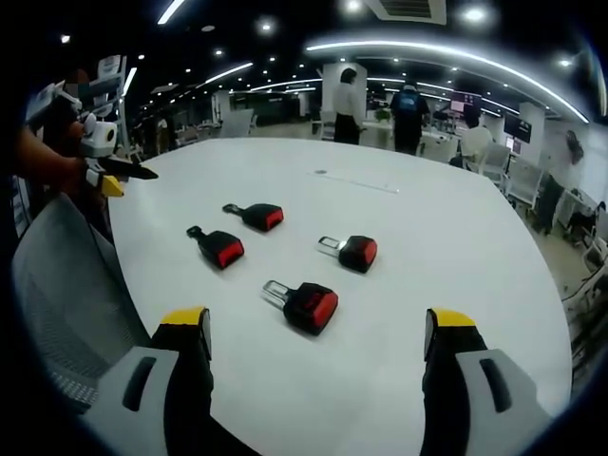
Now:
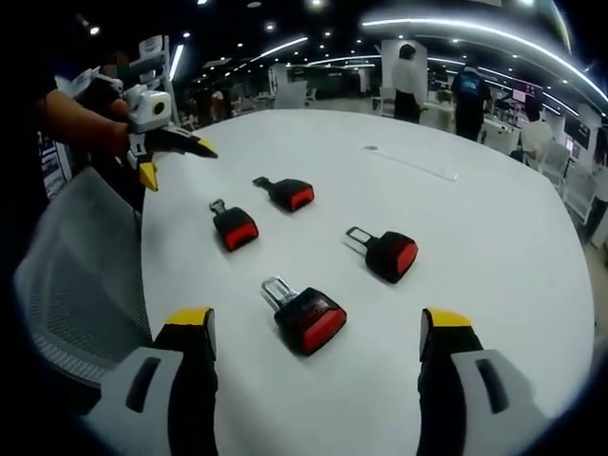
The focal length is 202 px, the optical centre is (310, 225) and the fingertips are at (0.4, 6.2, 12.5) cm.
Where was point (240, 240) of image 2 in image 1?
[230, 258]
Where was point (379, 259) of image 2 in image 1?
[350, 256]
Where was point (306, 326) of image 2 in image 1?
[312, 308]
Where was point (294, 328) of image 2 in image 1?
[302, 314]
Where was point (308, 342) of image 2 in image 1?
[317, 320]
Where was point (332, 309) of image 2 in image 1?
[329, 293]
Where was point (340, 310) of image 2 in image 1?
[334, 294]
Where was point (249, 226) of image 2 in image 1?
[236, 245]
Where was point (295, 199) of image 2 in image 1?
[270, 220]
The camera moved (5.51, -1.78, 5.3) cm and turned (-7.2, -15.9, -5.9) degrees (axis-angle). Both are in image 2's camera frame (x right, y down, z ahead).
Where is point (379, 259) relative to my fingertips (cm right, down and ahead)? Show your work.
In image 1: (350, 256)
Lens distortion: too large to triangulate
Estimated depth ≈ 20.8 cm
Right of the camera ≈ 7.5 cm
Down from the camera ≈ 3.7 cm
Offset = (right, down, depth) - fingertips = (7.5, 3.7, 20.8) - (0.4, 6.2, 12.5) = (7.1, -2.5, 8.3) cm
Between the fingers? no
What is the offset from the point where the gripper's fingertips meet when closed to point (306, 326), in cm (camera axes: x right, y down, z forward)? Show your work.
In image 1: (312, 308)
Lens distortion: small
With the camera's turn undone = (312, 308) rotated by (7.2, 15.9, 5.9) degrees = (361, 285)
Shift in x = 361 - 306 = 55 px
Pixels from centre = 361 - 310 = 51 px
Depth = (focal length · move right - pixels from centre · move ahead) / shift = (202 · 5.51 - 51 · 5.3) / 55 = (1113.02 - 270.3) / 55 = 842.72 / 55 = 15.3 cm
Right of the camera ≈ -0.3 cm
Down from the camera ≈ 8.4 cm
Offset = (right, down, depth) - fingertips = (-0.3, 8.4, 15.3) - (0.4, 6.2, 12.5) = (-0.7, 2.2, 2.8) cm
Between the fingers? no
